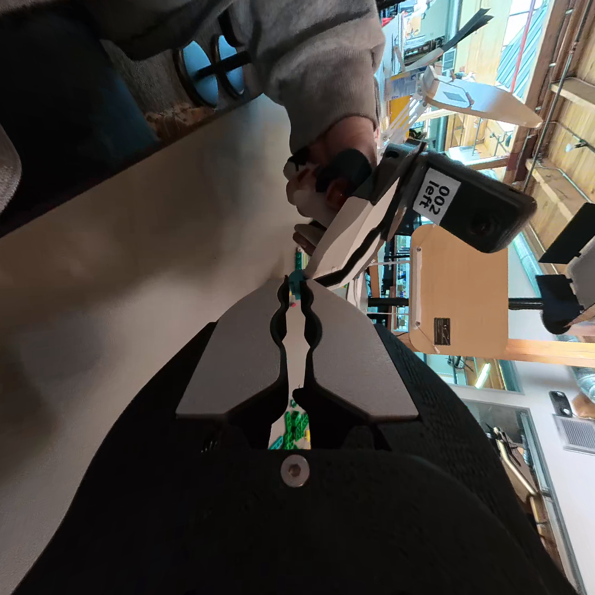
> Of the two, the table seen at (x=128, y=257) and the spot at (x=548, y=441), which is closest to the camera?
the table seen at (x=128, y=257)
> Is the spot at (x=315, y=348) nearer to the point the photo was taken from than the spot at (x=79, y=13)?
yes
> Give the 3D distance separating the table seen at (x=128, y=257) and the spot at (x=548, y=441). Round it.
15 feet
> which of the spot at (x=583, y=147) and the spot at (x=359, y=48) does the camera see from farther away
the spot at (x=583, y=147)
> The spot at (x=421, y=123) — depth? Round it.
16 feet
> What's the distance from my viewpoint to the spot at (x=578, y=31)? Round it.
11 feet
